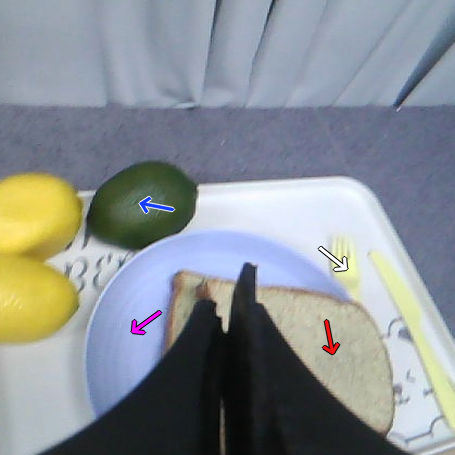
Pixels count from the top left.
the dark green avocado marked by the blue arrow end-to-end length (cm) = 9
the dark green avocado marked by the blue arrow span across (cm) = 6
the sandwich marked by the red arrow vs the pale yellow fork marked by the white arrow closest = sandwich
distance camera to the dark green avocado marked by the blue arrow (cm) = 39
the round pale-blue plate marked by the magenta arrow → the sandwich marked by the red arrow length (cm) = 15
